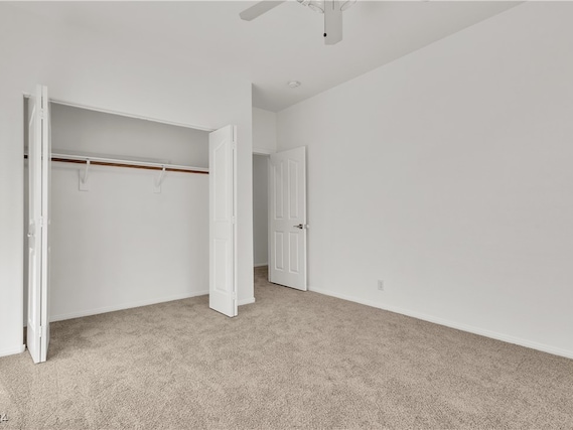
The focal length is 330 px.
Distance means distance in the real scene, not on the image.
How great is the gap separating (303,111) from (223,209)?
211 cm

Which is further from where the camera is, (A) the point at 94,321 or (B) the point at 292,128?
(B) the point at 292,128

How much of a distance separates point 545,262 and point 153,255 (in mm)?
3826

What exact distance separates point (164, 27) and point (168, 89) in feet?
1.96

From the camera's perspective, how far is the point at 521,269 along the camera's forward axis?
2755mm

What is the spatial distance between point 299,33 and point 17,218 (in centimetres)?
285

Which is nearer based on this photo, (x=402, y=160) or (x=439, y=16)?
(x=439, y=16)

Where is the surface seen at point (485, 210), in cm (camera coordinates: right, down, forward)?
(174, -4, 295)

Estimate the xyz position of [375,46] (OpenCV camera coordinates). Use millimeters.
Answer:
(882, -1685, 3318)

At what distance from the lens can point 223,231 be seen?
3464 mm

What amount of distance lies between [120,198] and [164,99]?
1237mm

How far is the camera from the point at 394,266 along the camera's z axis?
3.64 m

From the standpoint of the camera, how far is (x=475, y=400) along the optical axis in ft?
6.24

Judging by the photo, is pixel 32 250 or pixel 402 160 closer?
pixel 32 250

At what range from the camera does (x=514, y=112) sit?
2.78m

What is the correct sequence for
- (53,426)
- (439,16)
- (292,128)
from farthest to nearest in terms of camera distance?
(292,128) > (439,16) > (53,426)

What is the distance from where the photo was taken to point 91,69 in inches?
112

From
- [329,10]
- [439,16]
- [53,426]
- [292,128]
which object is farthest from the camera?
[292,128]

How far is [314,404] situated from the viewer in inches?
71.6

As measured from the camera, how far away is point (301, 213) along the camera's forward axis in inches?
182

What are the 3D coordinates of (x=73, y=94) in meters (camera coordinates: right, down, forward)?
(-1.85, -1.04, 2.75)

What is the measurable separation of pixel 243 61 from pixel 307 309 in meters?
2.82

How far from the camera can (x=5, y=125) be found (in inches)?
95.4
